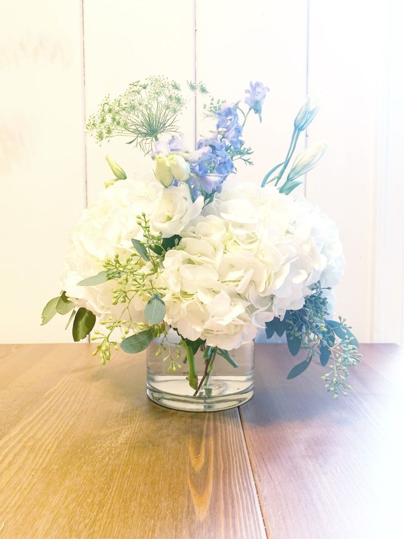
Q: how far between the cylindrical glass vase near (212, 385) and the flower arrangement near (205, 242)
No need to be exact. Tell me briefly.
A: Somewhere around 20 centimeters.
Q: Relative to the camera, is the spot at pixel (229, 255) nearer than the spot at pixel (158, 393)?
A: yes
Q: I want to know how far the spot at pixel (229, 255) is from the spot at pixel (240, 234). No need to be exact. Tell me briefly.
A: About 3 centimeters.
Q: Could you tell me how far apart the spot at pixel (217, 446) and the spot at pixel (158, 393) really are? No need to be exact. Tell me briefly.
A: That's roughly 14 centimeters.
Q: Tell me the distance from the viewpoint to the flower arrangement near (205, 242). No need to be exact. Tell me briefly.
A: Estimated at 78 centimeters.
Q: What is the depth value of the cylindrical glass vase near (212, 385)? No need to be exact. Tell me briefly.
A: I'd say 88 centimeters.
Q: What distance is the spot at pixel (240, 234) from the camera at? No need to be exact. Tell me briefly.
A: The spot at pixel (240, 234) sits about 78 centimeters away.
Q: What is the distance between the camera and the spot at pixel (217, 446)? No need to be exact. Tell me briefly.
A: 78 centimeters, roughly.
